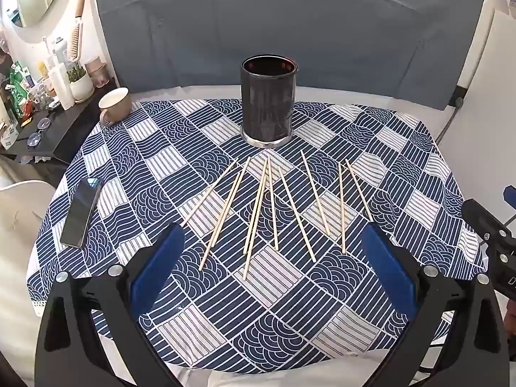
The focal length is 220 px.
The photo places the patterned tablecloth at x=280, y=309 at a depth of 25.4 cm.
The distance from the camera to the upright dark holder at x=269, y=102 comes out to 38.3 cm.
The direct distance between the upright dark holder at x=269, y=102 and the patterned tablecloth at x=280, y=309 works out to 33.6 cm.
